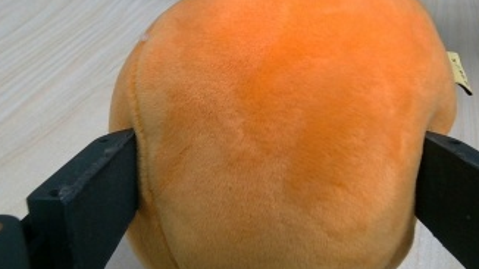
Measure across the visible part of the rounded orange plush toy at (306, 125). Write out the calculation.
Actual size ≈ 10.0 cm
Endpoints: (110, 125), (450, 125)
Apparent size = 450 - 110 = 340 px
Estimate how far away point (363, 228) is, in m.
0.070
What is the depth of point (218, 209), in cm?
7.2
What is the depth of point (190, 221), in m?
0.074
